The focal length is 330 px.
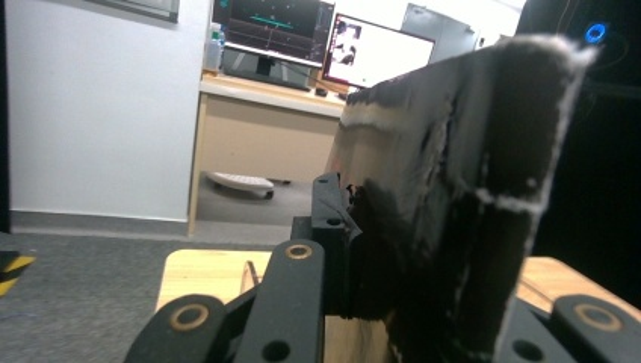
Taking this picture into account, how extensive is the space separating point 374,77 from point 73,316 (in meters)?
1.734

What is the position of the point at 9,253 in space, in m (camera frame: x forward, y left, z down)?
(1.181, 1.128, 0.260)

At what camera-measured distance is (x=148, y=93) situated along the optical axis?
50.21 inches

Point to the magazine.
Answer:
[455, 188]

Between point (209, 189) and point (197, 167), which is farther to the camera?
point (209, 189)

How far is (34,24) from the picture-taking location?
43.49 inches

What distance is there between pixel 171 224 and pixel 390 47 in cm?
149.1

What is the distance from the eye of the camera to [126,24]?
1.171 meters

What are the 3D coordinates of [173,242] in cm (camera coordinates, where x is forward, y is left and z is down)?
(145.6, 66.0, 27.3)

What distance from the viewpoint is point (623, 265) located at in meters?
1.267

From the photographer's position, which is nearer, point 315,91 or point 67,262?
point 67,262

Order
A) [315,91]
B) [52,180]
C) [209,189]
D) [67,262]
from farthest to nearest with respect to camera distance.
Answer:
1. [209,189]
2. [315,91]
3. [52,180]
4. [67,262]

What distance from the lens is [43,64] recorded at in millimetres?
1152

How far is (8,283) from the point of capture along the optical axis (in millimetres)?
1063

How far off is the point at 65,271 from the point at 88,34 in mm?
850

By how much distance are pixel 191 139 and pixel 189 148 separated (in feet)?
0.135

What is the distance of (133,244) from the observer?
54.68 inches

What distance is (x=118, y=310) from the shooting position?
1060mm
